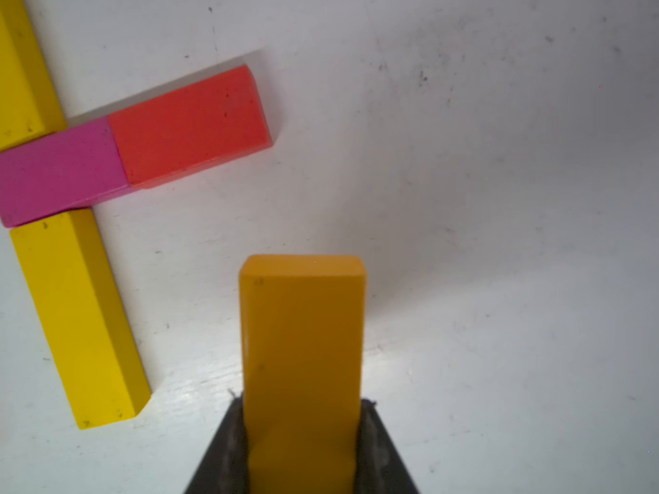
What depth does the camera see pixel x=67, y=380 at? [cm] It's about 13.7 centimeters away.
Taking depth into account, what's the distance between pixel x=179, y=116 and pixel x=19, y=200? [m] They're about 0.078 meters apart.
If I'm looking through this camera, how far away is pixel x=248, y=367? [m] Estimated at 0.076 meters.
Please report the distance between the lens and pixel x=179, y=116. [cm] I'd say 12.1 centimeters.
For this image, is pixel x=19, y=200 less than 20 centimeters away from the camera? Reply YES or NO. YES
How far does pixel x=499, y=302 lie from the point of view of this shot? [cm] Looks like 16.0 centimeters.
